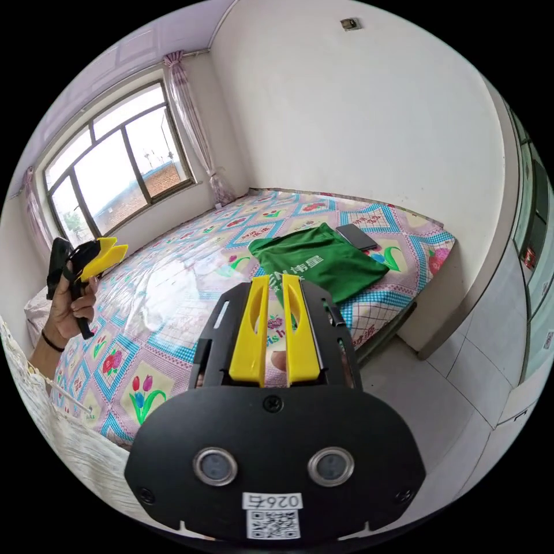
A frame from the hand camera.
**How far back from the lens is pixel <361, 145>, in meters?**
Pixel <361, 145> sits about 0.558 meters away.

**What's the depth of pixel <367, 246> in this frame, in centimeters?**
Close to 50.5 centimeters.

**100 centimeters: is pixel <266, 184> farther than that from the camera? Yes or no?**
yes

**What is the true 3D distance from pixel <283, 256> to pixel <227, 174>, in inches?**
I get 72.9 inches.

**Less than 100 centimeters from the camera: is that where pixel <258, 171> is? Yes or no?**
no

